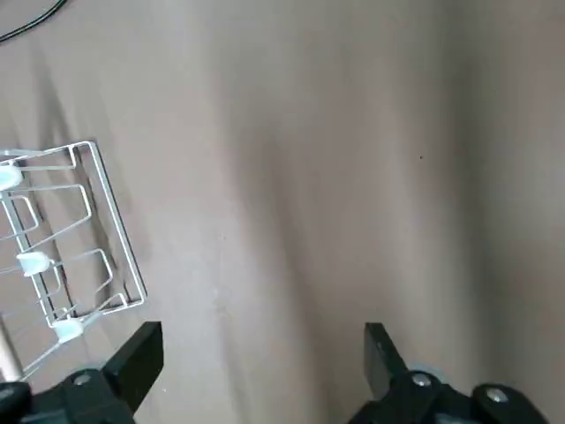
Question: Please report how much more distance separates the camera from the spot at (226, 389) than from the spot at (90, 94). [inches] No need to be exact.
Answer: 3 inches

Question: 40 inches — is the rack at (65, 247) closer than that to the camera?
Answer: Yep

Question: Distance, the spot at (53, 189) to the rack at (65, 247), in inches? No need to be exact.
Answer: 3 inches

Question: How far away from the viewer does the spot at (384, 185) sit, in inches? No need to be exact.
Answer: 19 inches

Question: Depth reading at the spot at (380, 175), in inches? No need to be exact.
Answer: 19 inches

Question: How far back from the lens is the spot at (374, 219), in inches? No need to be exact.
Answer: 19 inches

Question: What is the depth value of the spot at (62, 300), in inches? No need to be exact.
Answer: 18 inches

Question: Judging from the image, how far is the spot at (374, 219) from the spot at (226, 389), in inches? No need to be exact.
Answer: 13 inches

